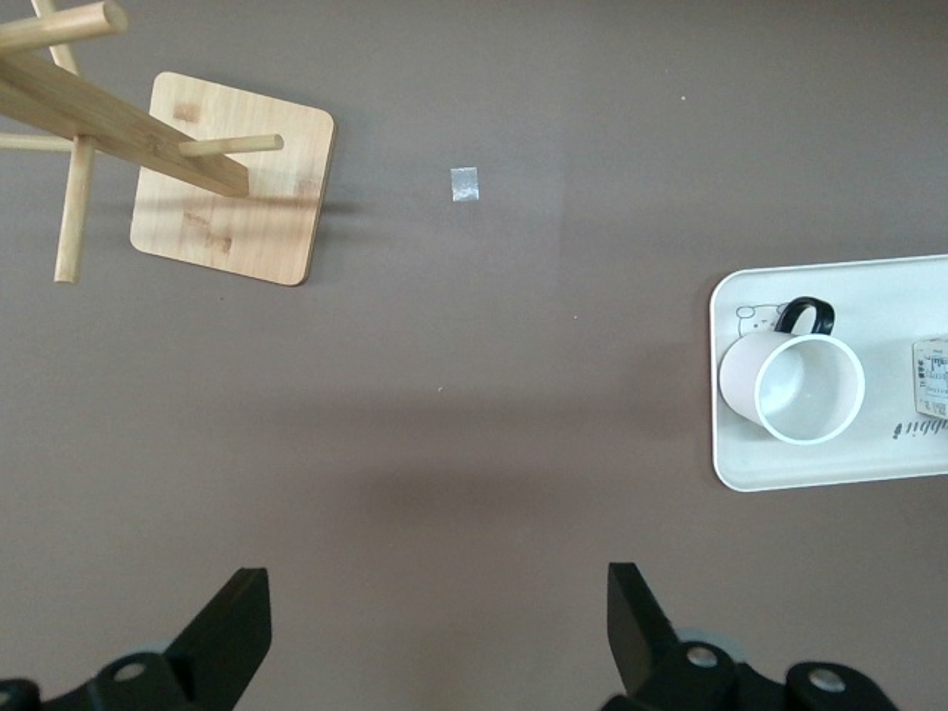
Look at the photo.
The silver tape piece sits 53.1 centimeters from the camera.
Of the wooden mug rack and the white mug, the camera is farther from the white mug.
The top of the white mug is 8.2 centimeters above the table.
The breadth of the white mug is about 10.0 centimeters.
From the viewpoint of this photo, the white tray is 55.7 centimeters away.
